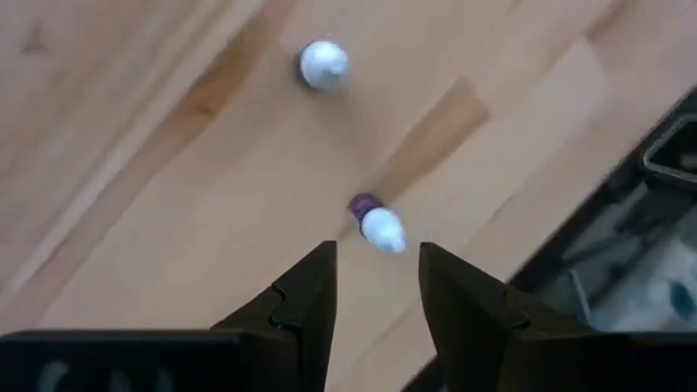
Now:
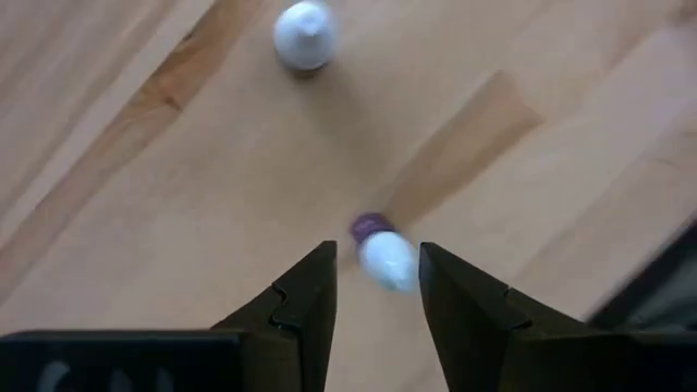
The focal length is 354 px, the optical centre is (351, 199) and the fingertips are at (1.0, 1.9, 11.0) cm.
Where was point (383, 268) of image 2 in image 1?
[379, 236]
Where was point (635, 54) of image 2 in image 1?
[560, 62]
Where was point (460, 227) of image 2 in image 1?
[431, 200]
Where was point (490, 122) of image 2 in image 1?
[453, 118]
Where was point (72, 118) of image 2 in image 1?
[123, 126]
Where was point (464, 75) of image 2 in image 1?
[434, 82]
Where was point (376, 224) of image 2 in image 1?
[370, 202]
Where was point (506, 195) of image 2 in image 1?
[466, 174]
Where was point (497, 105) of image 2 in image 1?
[458, 104]
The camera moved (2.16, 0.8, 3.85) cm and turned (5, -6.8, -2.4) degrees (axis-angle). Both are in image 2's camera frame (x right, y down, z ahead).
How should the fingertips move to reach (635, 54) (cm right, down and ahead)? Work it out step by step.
Match in image 1: (560, 62)
Lens distortion: small
Without the rotation = (560, 62) rotated by (-5, 6.8, 2.4) degrees = (619, 97)
Disparity in y = 97 - 54 = 43 px
Pixels from centre = 97 - 199 = -102 px
Depth = (focal length · move down - pixels from centre · move ahead) / disparity = (354 · 0.8 - (-102) · 3.85) / 43 = (283.2 - (-392.7)) / 43 = 675.9 / 43 = 15.7 cm
Right of the camera ≈ 12.8 cm
Down from the camera ≈ -6.5 cm
From the fingertips = (right, down, depth) - fingertips = (12.8, -6.5, 15.7) - (1.0, 1.9, 11.0) = (11.8, -8.4, 4.7) cm
Would the fingertips close on that exact spot? no
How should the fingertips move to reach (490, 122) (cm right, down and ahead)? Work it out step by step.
Match in image 1: (453, 118)
Lens distortion: small
Without the rotation = (453, 118) rotated by (-5, 6.8, 2.4) degrees = (501, 153)
Disparity in y = 153 - 122 = 31 px
Pixels from centre = 153 - 199 = -46 px
Depth = (focal length · move down - pixels from centre · move ahead) / disparity = (354 · 0.8 - (-46) · 3.85) / 31 = (283.2 - (-177.1)) / 31 = 460.3 / 31 = 14.8 cm
Right of the camera = (x - centre x) · depth / focal length = (490 - 351) · 14.8 / 354 = 5.8 cm
Down from the camera = (y - centre y) · depth / focal length = (122 - 199) · 14.8 / 354 = -3.2 cm
From the fingertips = (right, down, depth) - fingertips = (5.8, -3.2, 14.8) - (1.0, 1.9, 11.0) = (4.8, -5.1, 3.8) cm
Would the fingertips close on that exact spot? no
